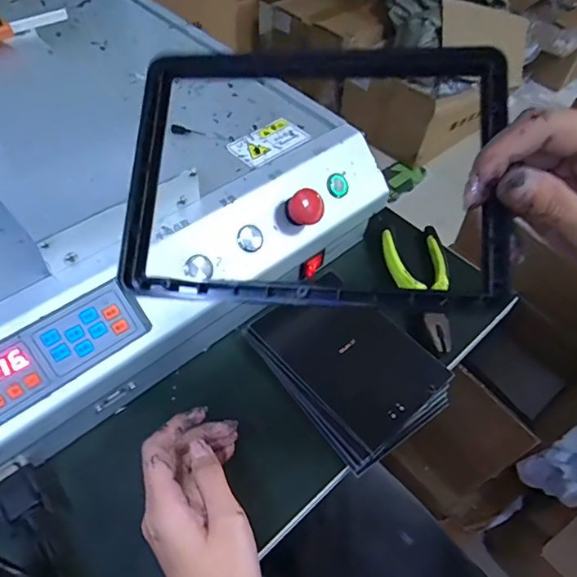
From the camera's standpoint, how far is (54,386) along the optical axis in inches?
12.07

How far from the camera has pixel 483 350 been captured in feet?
2.93

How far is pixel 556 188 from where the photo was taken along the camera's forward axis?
0.20 m

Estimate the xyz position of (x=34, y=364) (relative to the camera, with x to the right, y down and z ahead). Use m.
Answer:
(-0.156, 0.046, 0.303)

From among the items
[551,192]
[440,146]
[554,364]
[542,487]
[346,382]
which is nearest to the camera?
[551,192]

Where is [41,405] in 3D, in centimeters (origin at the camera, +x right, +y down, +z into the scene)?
(-15.1, 7.2, 30.2)

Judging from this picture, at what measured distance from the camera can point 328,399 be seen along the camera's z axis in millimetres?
390

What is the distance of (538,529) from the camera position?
820mm

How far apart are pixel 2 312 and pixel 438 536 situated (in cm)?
45.9

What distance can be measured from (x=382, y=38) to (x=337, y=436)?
188.1 centimetres

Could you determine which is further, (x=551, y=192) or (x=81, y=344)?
(x=81, y=344)

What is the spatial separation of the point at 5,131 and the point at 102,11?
0.28 meters

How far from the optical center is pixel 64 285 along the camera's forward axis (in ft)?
1.05

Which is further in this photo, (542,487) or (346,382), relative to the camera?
(542,487)

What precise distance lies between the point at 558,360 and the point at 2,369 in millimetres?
909

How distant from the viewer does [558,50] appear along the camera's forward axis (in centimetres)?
208.3

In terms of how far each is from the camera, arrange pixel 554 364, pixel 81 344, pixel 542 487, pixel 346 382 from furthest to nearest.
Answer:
1. pixel 554 364
2. pixel 542 487
3. pixel 346 382
4. pixel 81 344

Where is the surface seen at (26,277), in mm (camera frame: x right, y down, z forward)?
(-170, -7, 320)

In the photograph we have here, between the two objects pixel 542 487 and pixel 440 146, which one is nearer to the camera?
pixel 542 487

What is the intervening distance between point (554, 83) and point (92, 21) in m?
2.32

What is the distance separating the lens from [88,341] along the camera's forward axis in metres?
0.32

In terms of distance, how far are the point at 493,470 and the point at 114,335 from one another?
603 mm

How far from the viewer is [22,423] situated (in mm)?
296
